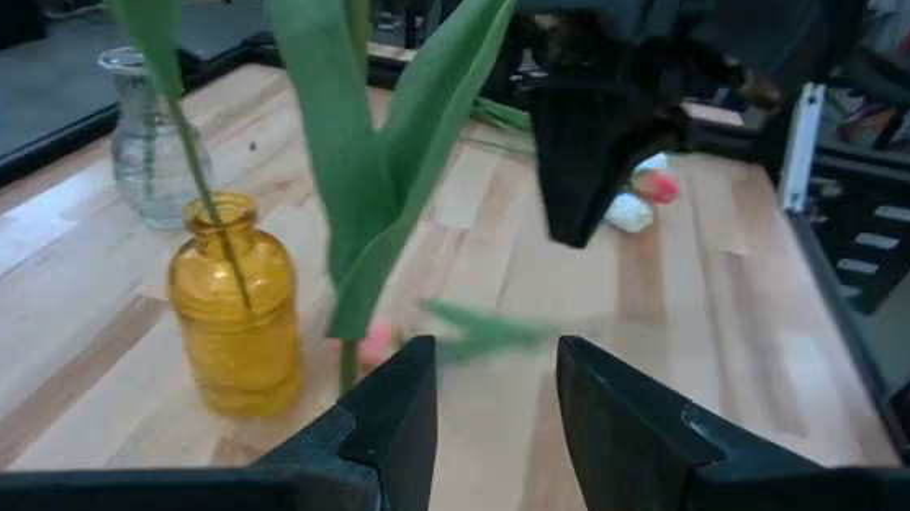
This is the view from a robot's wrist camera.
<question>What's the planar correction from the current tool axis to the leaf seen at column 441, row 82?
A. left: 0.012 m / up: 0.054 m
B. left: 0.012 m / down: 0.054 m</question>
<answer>A</answer>
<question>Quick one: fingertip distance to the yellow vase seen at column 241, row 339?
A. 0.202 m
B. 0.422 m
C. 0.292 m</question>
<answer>A</answer>
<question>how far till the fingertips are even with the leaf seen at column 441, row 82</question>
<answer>0.021 m</answer>
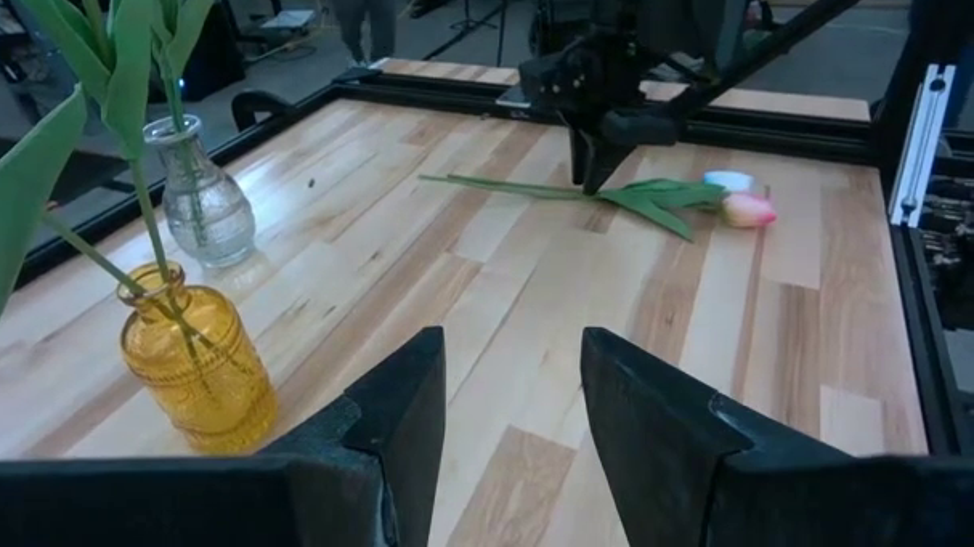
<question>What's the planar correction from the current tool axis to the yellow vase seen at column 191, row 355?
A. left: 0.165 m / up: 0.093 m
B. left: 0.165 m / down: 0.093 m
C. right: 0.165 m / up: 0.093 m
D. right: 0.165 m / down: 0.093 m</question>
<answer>B</answer>
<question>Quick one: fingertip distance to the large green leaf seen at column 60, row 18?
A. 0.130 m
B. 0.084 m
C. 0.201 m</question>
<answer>C</answer>
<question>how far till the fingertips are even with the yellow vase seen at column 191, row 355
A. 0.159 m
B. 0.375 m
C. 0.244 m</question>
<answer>A</answer>
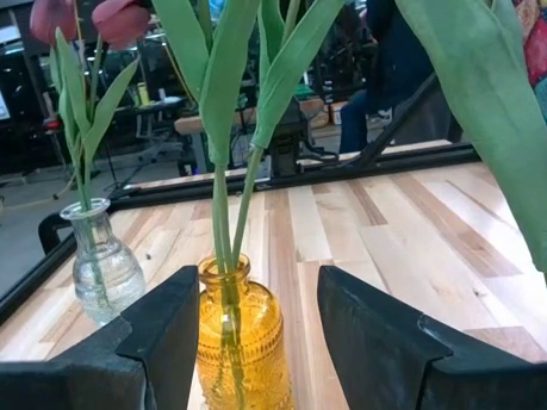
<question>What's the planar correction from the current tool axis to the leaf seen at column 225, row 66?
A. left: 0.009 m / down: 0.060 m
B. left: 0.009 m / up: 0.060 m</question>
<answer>B</answer>
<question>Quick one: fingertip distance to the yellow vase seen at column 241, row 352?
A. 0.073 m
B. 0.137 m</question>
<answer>B</answer>
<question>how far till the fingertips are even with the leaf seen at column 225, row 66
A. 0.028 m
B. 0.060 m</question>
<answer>B</answer>
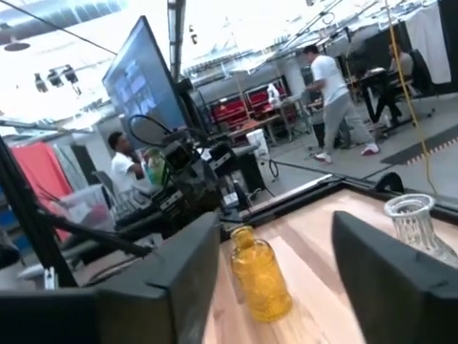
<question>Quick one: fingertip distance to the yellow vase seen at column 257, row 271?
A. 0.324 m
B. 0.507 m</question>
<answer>A</answer>
